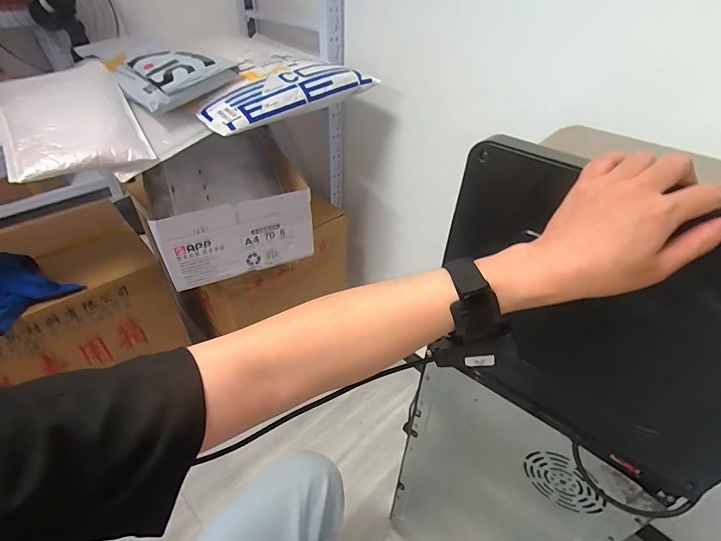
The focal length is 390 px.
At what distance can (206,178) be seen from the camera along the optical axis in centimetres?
87.6

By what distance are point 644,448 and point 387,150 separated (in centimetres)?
84.6

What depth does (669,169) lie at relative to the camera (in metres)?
0.28

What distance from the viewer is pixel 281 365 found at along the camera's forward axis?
0.29 metres

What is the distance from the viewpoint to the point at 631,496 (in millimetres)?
447

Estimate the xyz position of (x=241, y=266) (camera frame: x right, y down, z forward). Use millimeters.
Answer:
(-263, -8, 855)

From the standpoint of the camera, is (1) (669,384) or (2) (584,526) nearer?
(1) (669,384)

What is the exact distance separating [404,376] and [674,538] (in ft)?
2.64

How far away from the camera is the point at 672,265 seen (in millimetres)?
273

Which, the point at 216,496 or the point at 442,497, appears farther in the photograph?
the point at 216,496

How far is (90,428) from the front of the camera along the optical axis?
224mm

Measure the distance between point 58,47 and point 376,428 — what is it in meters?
2.45

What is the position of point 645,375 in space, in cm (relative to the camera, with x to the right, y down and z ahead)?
(28.7, 10.6, 39.1)

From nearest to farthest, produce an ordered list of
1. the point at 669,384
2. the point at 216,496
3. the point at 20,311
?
the point at 669,384, the point at 20,311, the point at 216,496

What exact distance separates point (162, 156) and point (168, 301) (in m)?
0.42

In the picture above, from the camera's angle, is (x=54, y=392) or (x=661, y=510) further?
(x=661, y=510)

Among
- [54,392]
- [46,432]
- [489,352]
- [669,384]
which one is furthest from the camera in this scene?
[669,384]

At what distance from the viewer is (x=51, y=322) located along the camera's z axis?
805 mm

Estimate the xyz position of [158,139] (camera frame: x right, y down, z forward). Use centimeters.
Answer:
(-38.0, -24.6, 72.8)

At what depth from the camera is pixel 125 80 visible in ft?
2.46

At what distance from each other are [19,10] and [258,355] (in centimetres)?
253.4

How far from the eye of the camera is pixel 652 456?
0.40 meters

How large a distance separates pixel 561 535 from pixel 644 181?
1.895 ft
